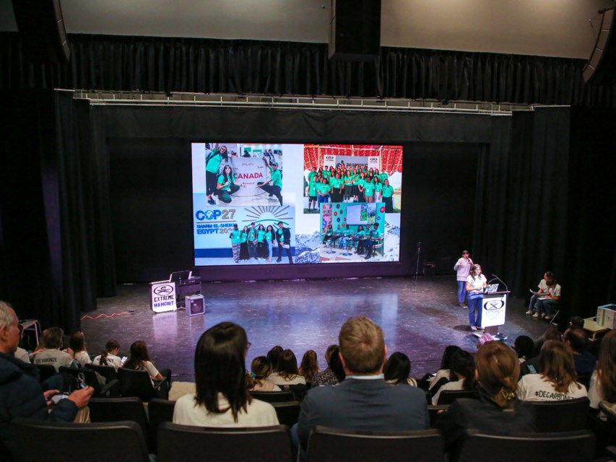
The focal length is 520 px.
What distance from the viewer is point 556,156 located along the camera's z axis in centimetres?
925

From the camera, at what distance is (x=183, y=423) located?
2.14 m

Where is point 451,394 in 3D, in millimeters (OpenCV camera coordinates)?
(929, 1057, 3321)

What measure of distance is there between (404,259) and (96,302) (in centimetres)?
678

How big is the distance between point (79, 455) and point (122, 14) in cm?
540

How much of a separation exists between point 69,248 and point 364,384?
261 inches

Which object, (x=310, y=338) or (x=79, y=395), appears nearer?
(x=79, y=395)

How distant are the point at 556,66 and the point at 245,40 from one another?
413 centimetres

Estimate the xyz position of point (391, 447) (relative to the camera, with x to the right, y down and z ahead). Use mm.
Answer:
(318, 820, 1954)

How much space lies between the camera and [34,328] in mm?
7057

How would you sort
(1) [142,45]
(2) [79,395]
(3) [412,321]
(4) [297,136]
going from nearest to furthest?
(2) [79,395], (1) [142,45], (3) [412,321], (4) [297,136]

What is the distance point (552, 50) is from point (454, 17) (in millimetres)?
1456

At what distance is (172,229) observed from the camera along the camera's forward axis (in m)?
11.5

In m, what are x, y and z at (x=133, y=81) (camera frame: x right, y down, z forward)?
(-2.06, -1.76, 6.13)

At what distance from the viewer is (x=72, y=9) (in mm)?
5967

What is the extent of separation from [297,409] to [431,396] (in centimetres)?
164

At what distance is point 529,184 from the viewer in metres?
9.98

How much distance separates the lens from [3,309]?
2.50 meters

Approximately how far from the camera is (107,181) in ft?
34.0

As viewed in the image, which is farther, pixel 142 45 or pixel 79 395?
pixel 142 45

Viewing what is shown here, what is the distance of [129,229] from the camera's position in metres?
11.4

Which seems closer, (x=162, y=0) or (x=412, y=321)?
(x=162, y=0)

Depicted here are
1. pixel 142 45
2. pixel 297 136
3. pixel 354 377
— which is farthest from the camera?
pixel 297 136
